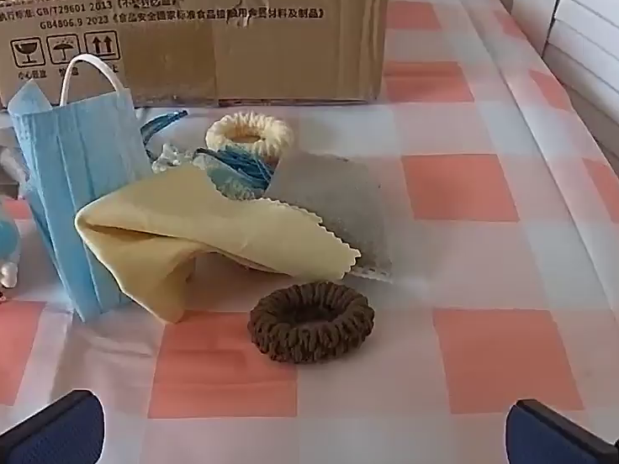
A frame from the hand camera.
Q: The brown scrunchie seen at (312,323) stays where it is. Does the grey cloth seen at (337,201) need to move up or down in the image to get there?
A: down
Q: If the blue face mask were picked up and set down at the open cardboard box seen at (194,16), which way would it have moved across the image: left or right?
A: right
Q: Which direction in the image, down or up, should the brown scrunchie seen at (312,323) be moved toward the cream scrunchie seen at (251,134)?
A: up
Q: Which direction, right or left, gets the cream scrunchie seen at (251,134) over to the blue face mask?
A: left
Q: When the yellow cloth seen at (211,239) is the comparison point, does the cream scrunchie seen at (251,134) sit closer to the camera or farther from it?
A: farther
